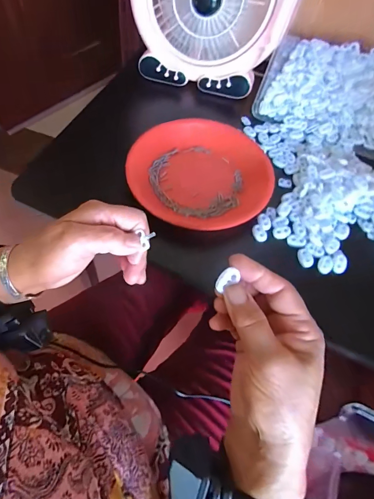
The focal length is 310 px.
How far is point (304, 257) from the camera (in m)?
0.371
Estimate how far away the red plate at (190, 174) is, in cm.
43.1
